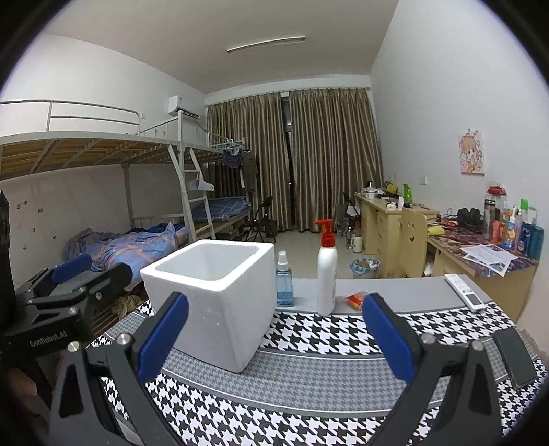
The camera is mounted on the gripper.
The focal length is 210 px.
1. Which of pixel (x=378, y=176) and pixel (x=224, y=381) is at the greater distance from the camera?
pixel (x=378, y=176)
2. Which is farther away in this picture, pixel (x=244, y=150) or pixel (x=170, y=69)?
pixel (x=244, y=150)
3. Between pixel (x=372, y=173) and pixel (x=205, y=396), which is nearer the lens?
pixel (x=205, y=396)
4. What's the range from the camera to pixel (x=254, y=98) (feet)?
11.5
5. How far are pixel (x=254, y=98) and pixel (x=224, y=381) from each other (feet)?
14.3
